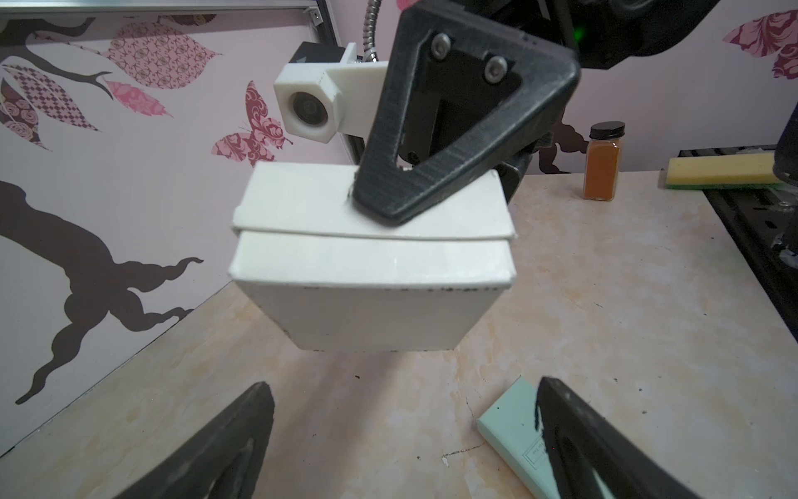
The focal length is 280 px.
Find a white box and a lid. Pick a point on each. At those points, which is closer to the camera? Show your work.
White box: pixel (358, 285), depth: about 7.1 cm
Lid: pixel (605, 130), depth: about 41.3 cm
Compare the depths: 7.1 < 41.3
Answer: white box
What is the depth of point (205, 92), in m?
0.50
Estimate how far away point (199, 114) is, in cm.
49.2
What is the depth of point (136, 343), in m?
0.43
